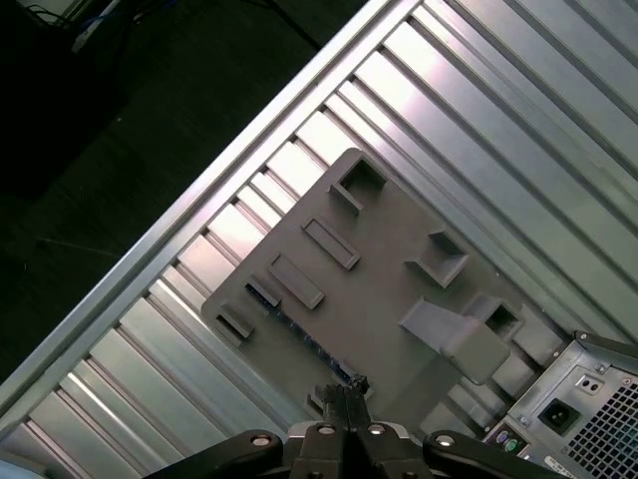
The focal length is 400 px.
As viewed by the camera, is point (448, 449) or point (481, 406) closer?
point (448, 449)

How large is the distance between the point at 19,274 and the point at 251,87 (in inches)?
34.98

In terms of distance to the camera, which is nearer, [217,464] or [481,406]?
[217,464]

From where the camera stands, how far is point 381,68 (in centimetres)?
37.2

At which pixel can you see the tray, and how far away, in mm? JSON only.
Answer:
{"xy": [390, 298], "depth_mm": 358}

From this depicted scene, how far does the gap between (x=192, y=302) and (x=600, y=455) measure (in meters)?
0.339

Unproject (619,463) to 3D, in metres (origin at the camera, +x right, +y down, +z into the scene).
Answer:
(0.198, 0.143, 0.257)

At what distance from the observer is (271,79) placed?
1.179 metres

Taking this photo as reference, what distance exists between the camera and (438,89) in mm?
371

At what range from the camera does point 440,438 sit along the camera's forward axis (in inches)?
4.42

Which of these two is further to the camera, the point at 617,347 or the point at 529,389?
the point at 529,389

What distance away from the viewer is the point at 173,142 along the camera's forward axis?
1.173 metres

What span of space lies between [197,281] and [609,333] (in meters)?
0.387

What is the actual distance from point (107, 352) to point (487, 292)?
354 millimetres

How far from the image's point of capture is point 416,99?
37.1cm

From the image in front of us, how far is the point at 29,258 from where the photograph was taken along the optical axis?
1.162 m

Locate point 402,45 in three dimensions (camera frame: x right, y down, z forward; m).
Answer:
(0.080, -0.189, 0.372)

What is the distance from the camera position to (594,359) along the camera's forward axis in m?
0.339
